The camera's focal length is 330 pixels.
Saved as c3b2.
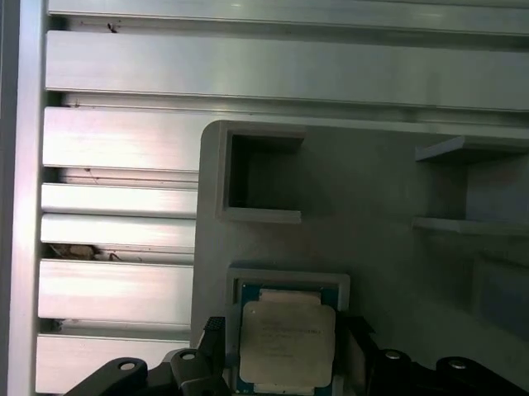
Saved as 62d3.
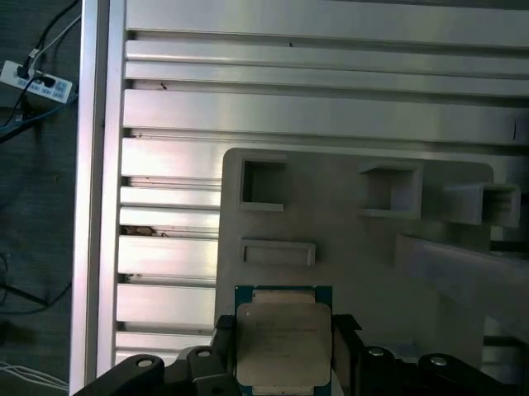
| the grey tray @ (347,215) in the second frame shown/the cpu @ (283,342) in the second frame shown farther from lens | The grey tray. |
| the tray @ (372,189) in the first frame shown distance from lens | 16.3 centimetres. |
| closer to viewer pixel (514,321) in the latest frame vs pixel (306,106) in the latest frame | Pixel (514,321) in the latest frame. |
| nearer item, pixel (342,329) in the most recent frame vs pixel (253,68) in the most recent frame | Pixel (342,329) in the most recent frame. |
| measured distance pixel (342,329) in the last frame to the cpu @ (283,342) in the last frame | 2.8 centimetres. |
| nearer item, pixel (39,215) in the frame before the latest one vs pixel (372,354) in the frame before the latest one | Pixel (372,354) in the frame before the latest one. |
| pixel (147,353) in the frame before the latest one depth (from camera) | 17.0 centimetres. |
